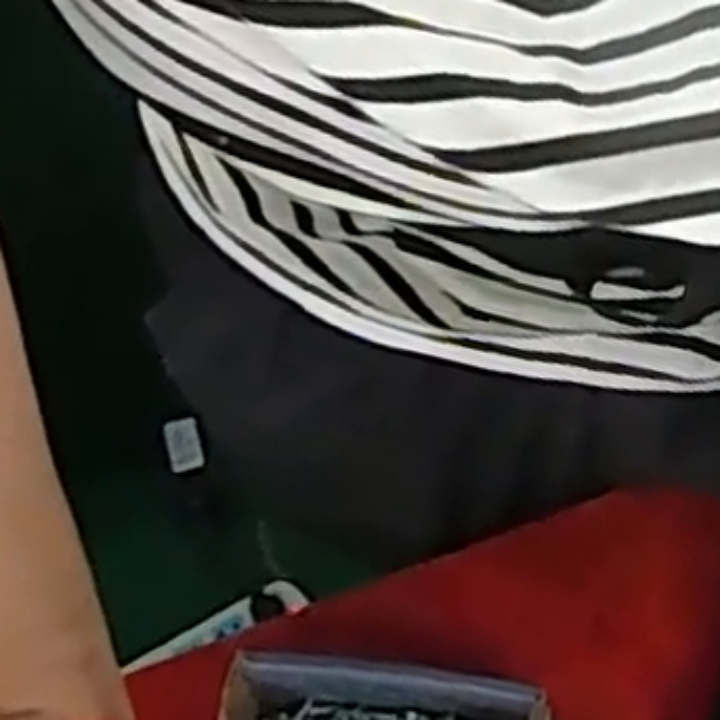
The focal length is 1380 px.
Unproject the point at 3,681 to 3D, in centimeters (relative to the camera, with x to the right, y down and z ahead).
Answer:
(-9.1, 8.2, 35.8)

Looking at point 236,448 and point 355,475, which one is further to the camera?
point 236,448

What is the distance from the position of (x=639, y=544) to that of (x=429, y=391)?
14.3 centimetres

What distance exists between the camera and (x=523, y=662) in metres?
0.561

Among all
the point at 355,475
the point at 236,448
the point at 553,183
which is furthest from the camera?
the point at 236,448

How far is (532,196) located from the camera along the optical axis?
12.06 inches

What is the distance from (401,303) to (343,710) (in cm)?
20.9

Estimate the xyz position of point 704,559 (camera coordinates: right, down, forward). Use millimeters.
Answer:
(145, 83, 567)

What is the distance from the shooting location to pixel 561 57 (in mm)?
277

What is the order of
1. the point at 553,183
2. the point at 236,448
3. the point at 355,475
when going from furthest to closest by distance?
the point at 236,448, the point at 355,475, the point at 553,183

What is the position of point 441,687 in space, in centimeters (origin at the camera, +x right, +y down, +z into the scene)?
(3.2, 12.9, 53.7)

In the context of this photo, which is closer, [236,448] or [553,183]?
[553,183]

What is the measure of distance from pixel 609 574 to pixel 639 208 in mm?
299

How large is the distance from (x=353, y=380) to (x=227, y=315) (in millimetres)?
51

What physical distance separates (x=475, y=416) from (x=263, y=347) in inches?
3.15

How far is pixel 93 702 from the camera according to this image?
0.365 m

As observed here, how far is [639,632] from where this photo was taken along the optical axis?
559mm

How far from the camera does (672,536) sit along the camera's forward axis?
0.573 meters

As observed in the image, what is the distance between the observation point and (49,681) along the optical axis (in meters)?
0.362

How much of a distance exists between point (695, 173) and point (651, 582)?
0.306 metres

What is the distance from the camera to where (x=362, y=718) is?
1.815ft

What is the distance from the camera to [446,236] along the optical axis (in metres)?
0.373
